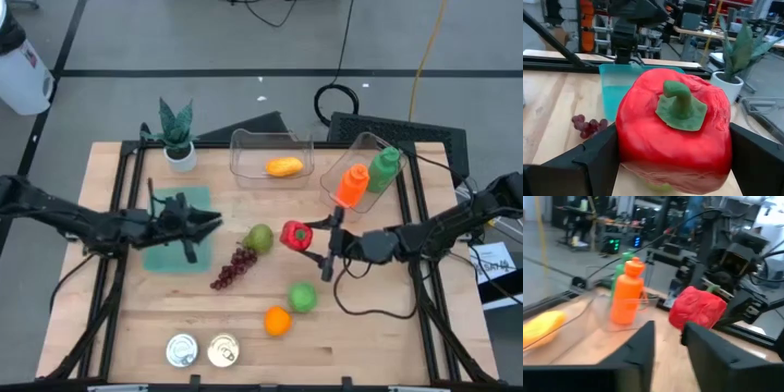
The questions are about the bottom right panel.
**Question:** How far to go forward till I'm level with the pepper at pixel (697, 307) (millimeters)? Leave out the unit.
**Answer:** 154

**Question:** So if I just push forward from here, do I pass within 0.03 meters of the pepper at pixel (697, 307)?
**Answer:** no

